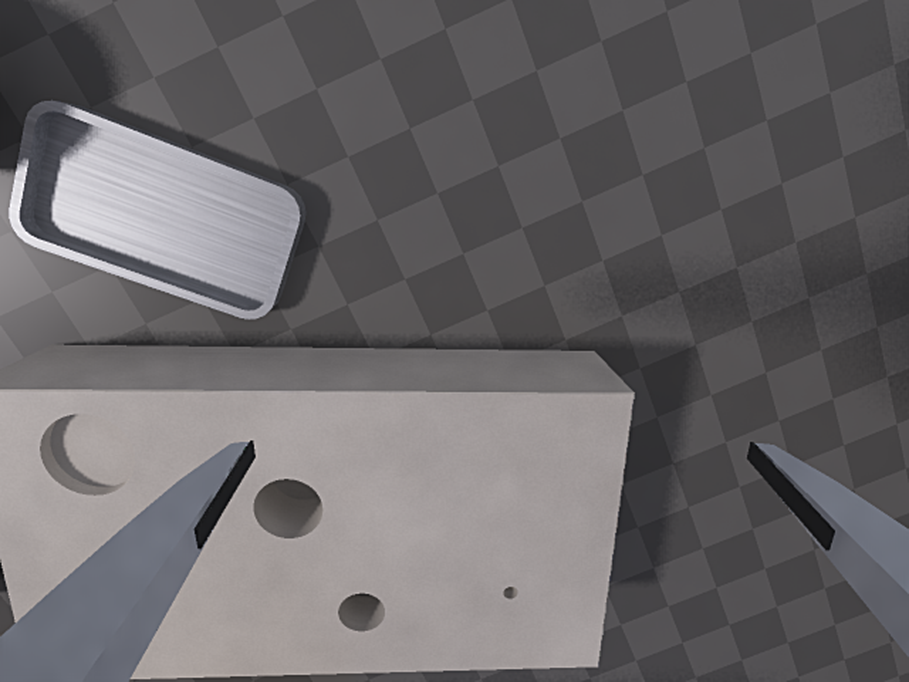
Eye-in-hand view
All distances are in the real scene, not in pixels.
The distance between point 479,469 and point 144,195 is 156 millimetres.
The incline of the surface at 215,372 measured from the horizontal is 90°.
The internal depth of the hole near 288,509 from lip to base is 25 millimetres.
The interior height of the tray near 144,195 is 8 millimetres.
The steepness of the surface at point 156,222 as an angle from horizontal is 0°.
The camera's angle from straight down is 17°.
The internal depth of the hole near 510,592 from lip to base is 4 millimetres.
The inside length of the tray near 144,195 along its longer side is 87 millimetres.
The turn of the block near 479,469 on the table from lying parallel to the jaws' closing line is 2°.
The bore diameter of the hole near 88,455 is 30 millimetres.
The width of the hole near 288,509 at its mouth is 24 millimetres.
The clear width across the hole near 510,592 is 6 millimetres.
